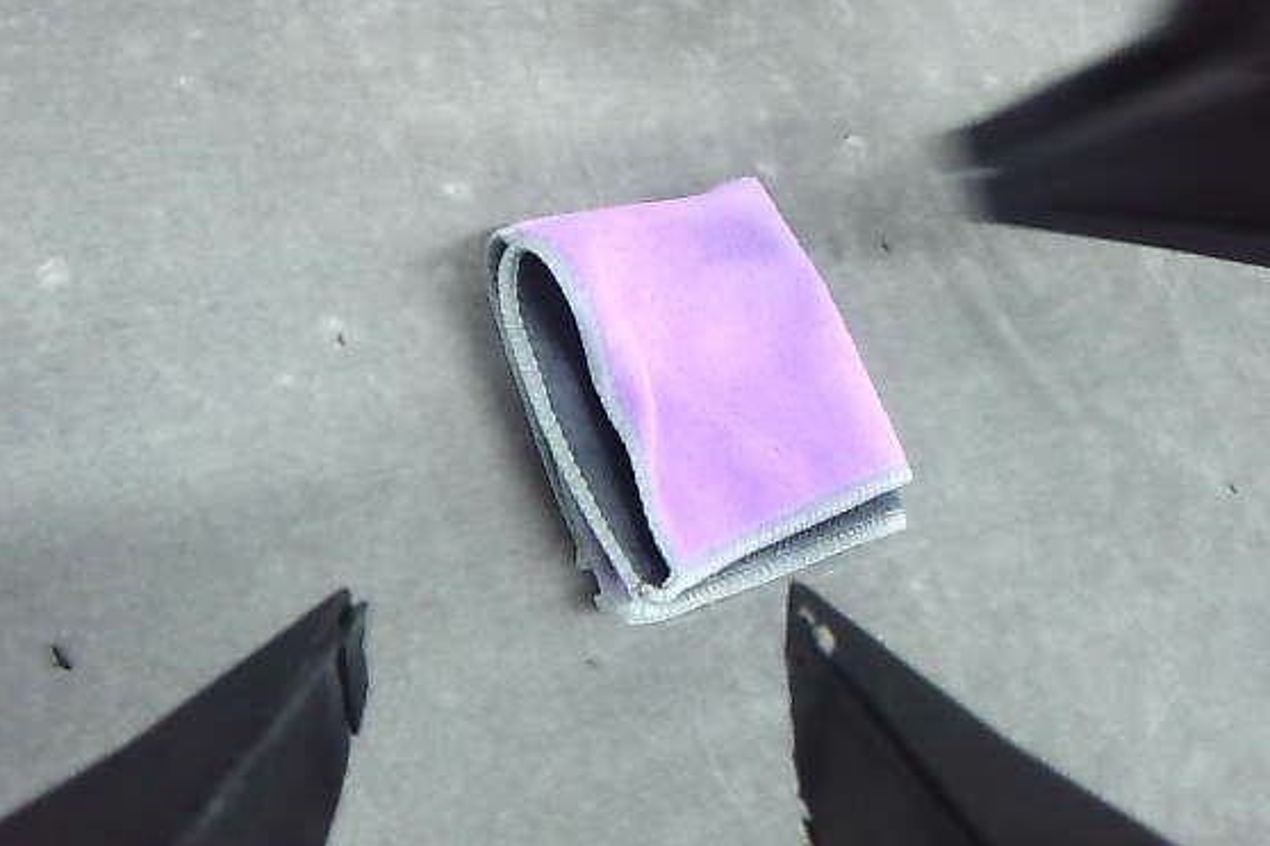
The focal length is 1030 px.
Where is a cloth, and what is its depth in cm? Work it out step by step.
Position in the image: (713, 387)
Edge pixels: (634, 206), (766, 581)
Apparent span = √((766 - 634)² + (581 - 206)²) = 398 px
Real span ≈ 13.2 cm
Distance from the camera = focal length × real span / apparent span = 1030 × 13.2 / 398 = 34.2 cm
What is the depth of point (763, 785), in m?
0.306
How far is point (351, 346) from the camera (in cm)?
31.8
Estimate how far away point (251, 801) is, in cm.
8.9
